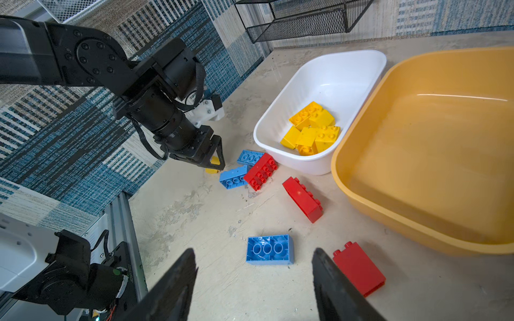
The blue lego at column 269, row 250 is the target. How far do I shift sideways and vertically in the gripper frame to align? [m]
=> 0.022 metres right, then 0.140 metres down.
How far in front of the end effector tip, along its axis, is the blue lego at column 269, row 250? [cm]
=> 11.8 centimetres.
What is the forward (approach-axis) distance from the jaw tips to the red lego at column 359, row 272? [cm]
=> 5.8 centimetres.
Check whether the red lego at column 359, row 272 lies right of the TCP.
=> Yep.
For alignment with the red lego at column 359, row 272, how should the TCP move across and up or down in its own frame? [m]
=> 0.109 metres right, then 0.095 metres down.
